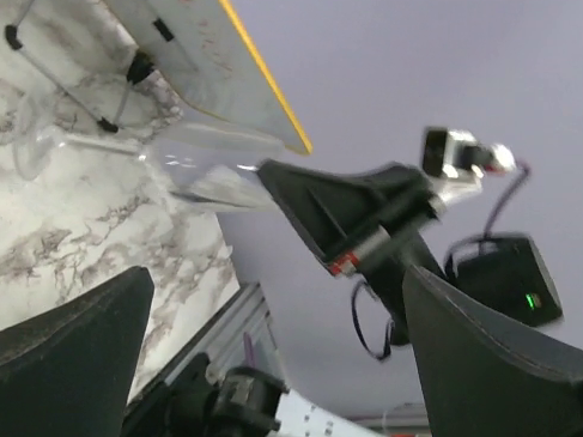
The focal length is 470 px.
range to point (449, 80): 64.7 centimeters
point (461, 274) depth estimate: 35.6 centimeters
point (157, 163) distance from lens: 34.5 centimeters
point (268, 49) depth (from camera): 72.3 centimeters
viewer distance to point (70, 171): 52.3 centimeters
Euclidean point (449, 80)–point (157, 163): 46.4 centimeters
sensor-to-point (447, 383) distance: 10.7 centimeters
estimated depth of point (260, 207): 35.8 centimeters
